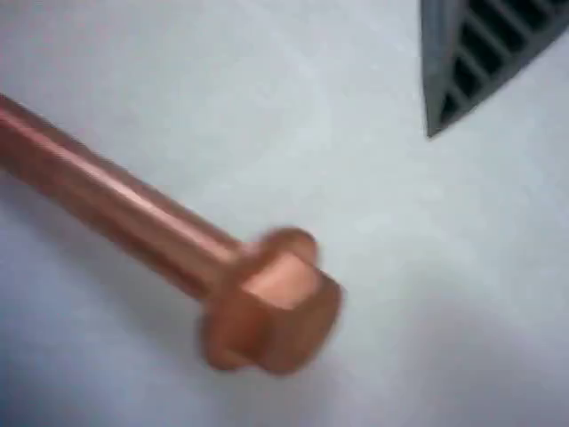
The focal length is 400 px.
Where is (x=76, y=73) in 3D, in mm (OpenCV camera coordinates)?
(-65, -44, 133)

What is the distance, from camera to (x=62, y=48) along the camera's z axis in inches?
5.08

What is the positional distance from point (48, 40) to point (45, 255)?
0.081 m

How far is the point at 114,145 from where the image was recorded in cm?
14.5

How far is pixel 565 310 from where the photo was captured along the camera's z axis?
0.145 meters

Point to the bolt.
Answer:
[170, 268]

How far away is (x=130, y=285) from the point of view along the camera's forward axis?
0.167m

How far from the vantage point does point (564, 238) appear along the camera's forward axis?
131 millimetres

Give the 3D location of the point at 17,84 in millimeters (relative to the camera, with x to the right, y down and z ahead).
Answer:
(-88, -42, 138)

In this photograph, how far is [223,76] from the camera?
0.125 m

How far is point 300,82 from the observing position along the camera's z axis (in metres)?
0.121

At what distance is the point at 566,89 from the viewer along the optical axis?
0.355ft
